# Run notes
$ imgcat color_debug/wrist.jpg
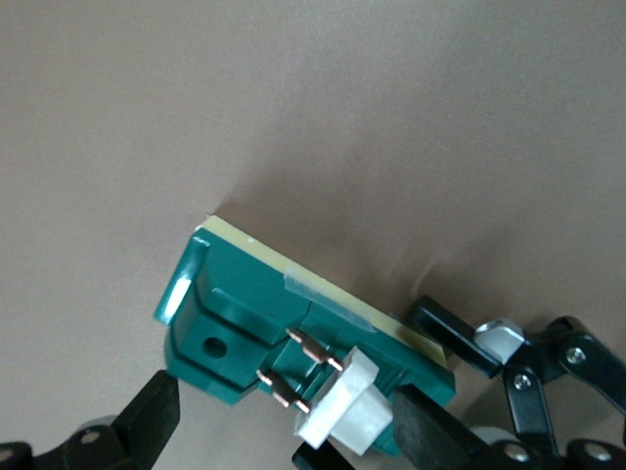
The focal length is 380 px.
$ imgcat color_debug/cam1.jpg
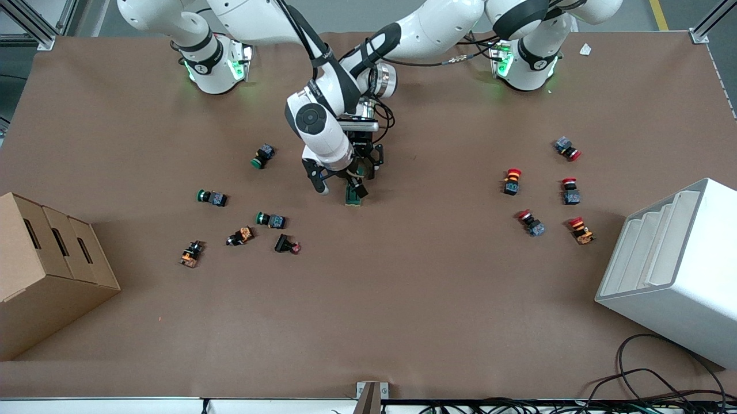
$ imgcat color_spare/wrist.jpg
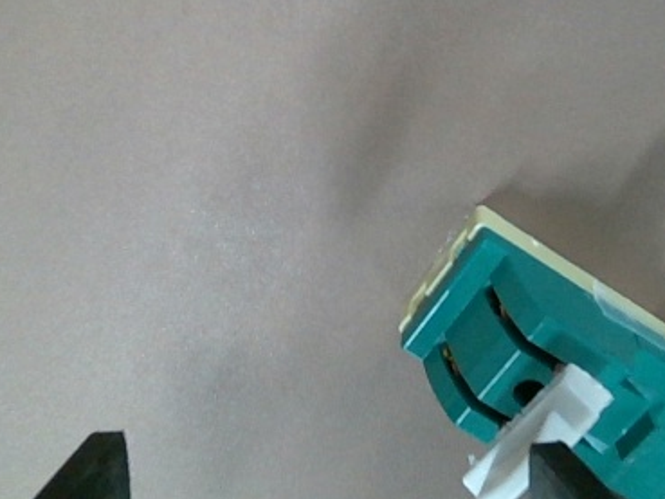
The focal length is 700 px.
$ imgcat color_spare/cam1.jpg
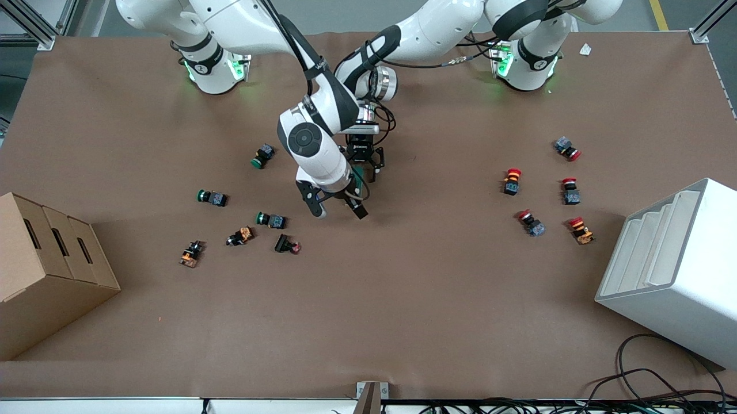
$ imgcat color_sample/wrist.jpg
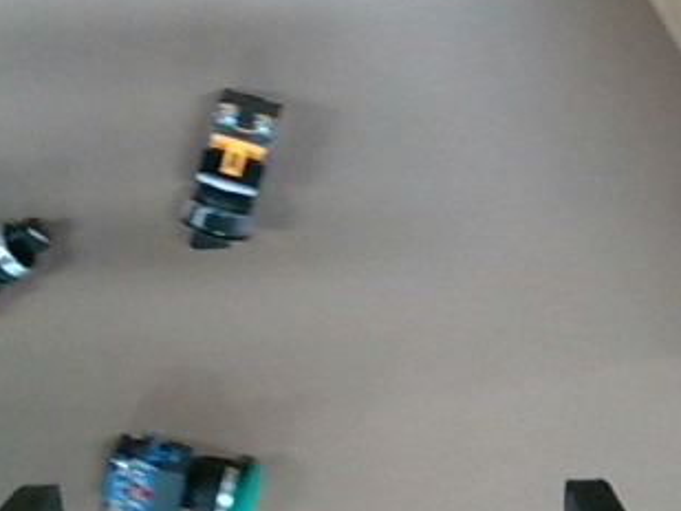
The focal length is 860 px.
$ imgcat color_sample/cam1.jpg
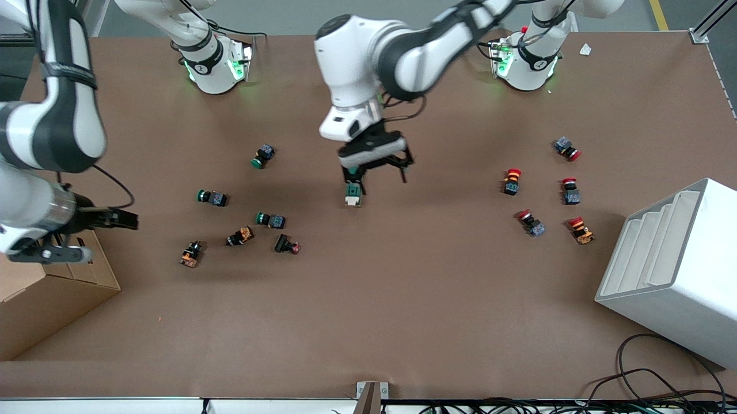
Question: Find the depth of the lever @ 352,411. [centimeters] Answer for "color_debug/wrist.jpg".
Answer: 13.5 centimetres

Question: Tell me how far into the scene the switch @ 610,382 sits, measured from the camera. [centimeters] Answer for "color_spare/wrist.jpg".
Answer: 17.6 centimetres

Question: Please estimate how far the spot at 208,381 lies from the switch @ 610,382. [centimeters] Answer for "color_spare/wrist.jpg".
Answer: 13.5 centimetres

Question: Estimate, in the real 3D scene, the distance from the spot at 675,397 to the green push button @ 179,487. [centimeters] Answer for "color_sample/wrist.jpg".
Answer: 27.2 centimetres

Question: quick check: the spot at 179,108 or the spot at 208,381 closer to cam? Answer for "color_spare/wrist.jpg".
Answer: the spot at 179,108

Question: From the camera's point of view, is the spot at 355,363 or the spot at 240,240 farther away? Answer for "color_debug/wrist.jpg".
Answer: the spot at 240,240

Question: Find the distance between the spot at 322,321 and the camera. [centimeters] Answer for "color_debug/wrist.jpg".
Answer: 13.7 centimetres

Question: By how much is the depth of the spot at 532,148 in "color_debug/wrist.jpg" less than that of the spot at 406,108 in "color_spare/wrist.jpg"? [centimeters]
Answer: 5.8 centimetres

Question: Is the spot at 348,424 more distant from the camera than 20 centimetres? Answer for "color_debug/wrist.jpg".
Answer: no

